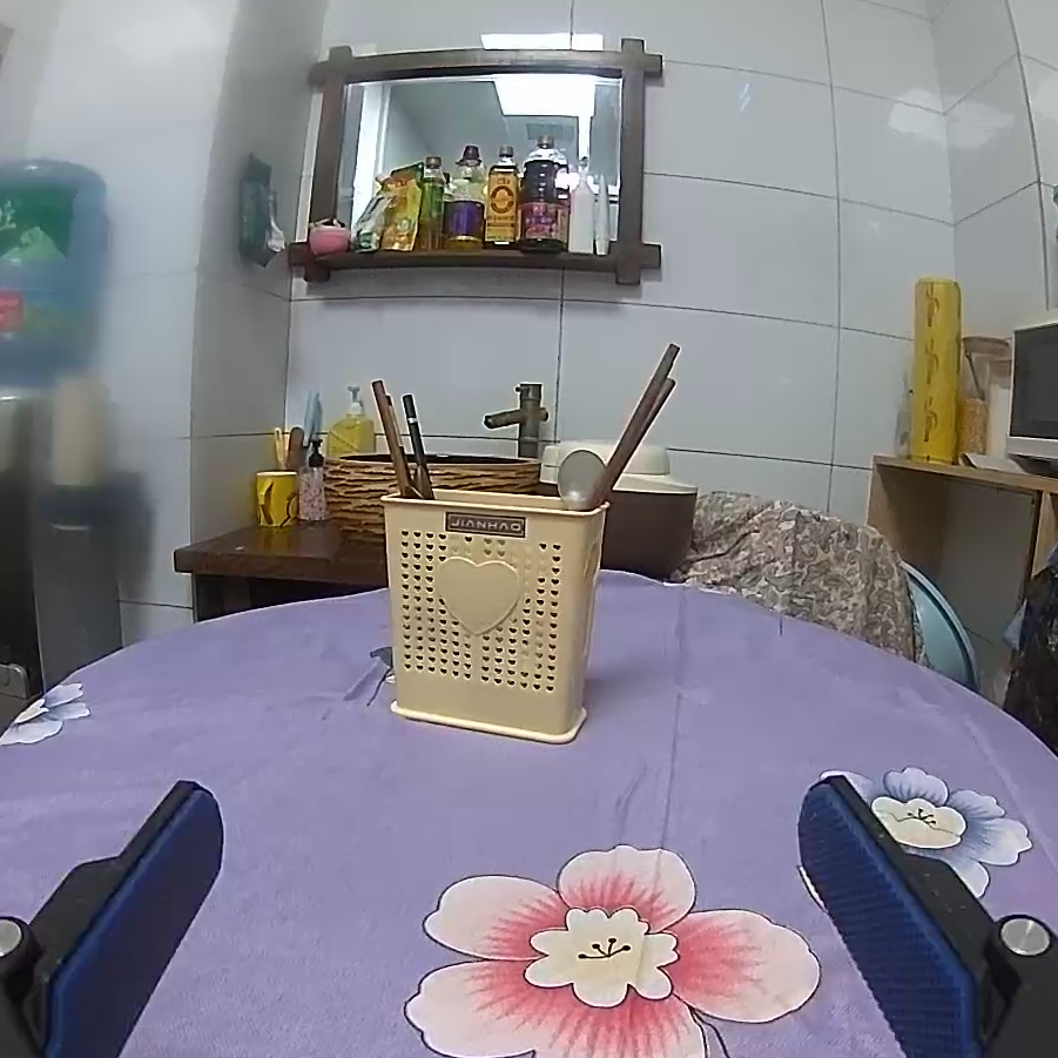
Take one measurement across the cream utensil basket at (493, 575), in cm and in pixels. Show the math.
Actual span ≈ 13.6 cm
Edge pixels: (390, 603), (592, 624)
Span in the image = √((592 - 390)² + (624 - 603)²) = 203 px
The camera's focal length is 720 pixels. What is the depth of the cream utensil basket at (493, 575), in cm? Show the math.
Depth = focal length × actual span / span in the image = 720 × 13.6 / 203 = 48.2 cm
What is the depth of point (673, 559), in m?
1.037
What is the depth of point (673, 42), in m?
1.251
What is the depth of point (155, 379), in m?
1.107
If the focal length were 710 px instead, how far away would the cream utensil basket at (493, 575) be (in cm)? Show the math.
Depth = focal length × actual span / span in the image = 710 × 13.6 / 203 = 47.6 cm
